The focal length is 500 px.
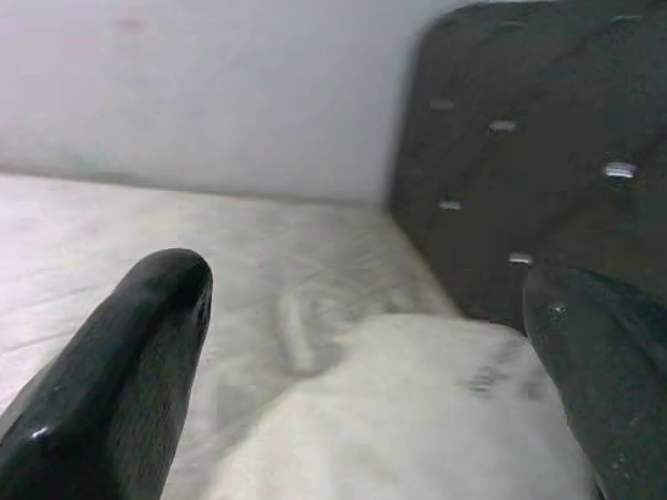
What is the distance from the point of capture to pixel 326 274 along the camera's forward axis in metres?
1.002

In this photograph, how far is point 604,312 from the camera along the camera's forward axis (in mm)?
79

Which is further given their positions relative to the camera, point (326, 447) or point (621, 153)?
point (621, 153)

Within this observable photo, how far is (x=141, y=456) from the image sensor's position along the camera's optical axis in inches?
2.76

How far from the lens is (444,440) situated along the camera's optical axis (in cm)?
39.9

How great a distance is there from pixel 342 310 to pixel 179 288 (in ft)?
2.656

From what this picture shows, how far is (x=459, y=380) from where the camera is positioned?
0.476m

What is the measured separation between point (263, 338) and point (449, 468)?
0.452 m

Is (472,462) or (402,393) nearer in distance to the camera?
(472,462)

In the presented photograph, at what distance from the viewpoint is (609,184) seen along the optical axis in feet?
1.907

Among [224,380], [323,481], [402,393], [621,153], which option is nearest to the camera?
[323,481]

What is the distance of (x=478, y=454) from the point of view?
39.3cm

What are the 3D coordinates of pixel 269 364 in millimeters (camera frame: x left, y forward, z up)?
(93, 727, -167)

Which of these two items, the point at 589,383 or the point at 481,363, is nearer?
the point at 589,383

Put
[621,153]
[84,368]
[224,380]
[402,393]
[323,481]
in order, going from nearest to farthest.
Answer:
[84,368]
[323,481]
[402,393]
[621,153]
[224,380]

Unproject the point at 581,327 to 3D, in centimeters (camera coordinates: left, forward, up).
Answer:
(-4.1, 8.2, -1.3)

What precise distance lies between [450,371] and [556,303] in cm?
42.1

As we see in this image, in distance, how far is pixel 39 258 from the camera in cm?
89.2

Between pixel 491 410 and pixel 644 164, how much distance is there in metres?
0.323

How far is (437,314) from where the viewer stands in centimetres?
91.6

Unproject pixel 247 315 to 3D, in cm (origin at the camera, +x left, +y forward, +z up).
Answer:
(14.3, 83.2, -11.0)

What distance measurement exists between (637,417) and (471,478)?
34.0cm

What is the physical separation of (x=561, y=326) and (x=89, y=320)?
0.257 feet
